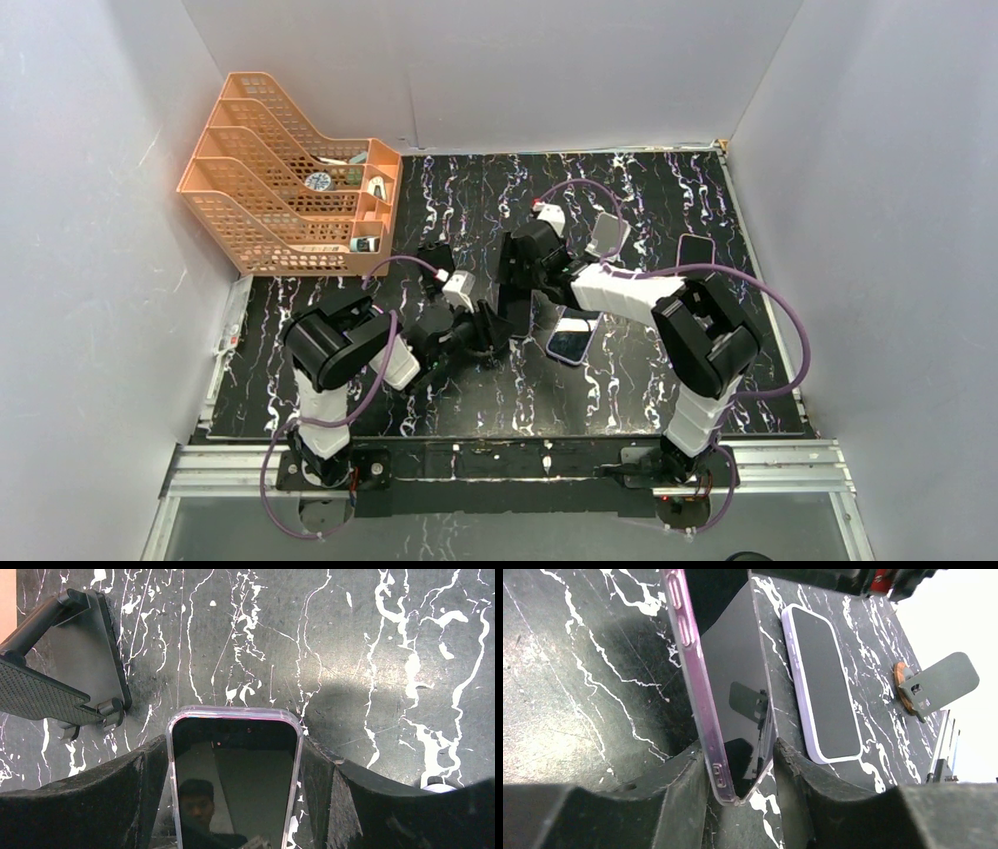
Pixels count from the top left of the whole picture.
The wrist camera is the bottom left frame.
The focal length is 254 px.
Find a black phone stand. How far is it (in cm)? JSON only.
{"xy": [70, 668], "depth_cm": 24.3}
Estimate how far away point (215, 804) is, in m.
0.152
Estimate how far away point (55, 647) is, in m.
0.248
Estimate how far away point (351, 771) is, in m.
0.091
